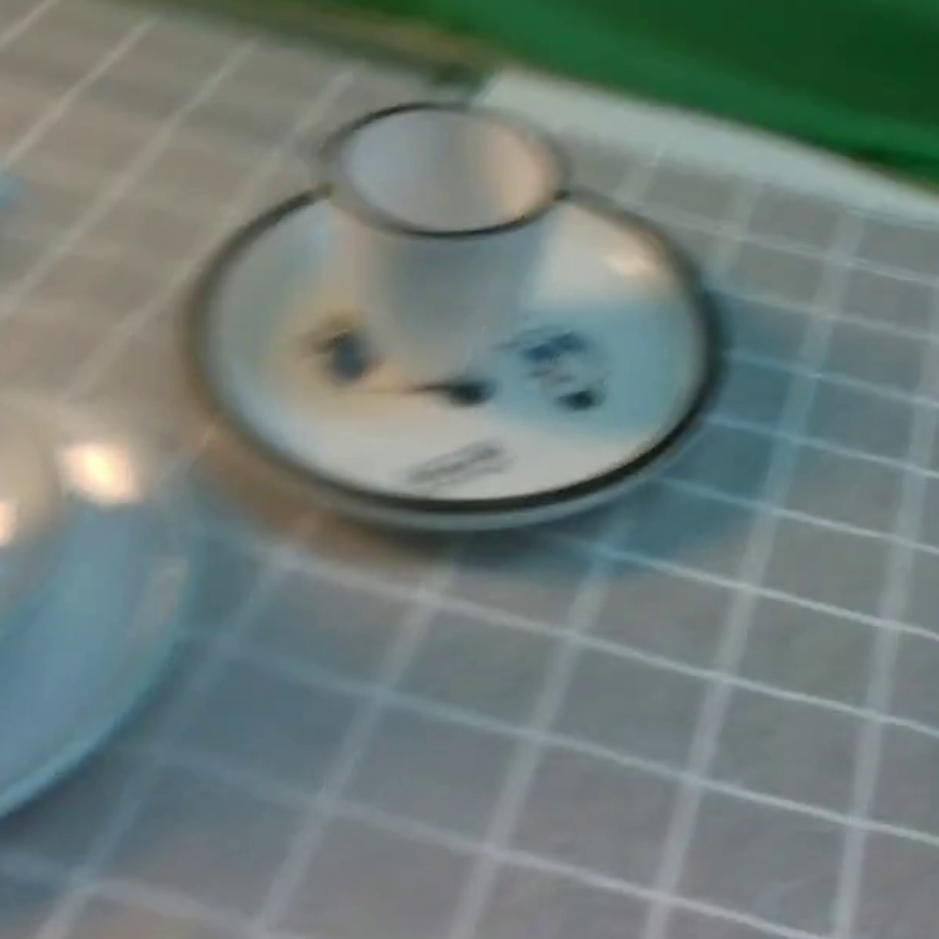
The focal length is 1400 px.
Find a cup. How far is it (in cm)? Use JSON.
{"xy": [441, 175], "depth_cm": 48.0}
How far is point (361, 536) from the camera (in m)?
0.457
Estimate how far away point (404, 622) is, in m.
0.435
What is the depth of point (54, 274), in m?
0.523
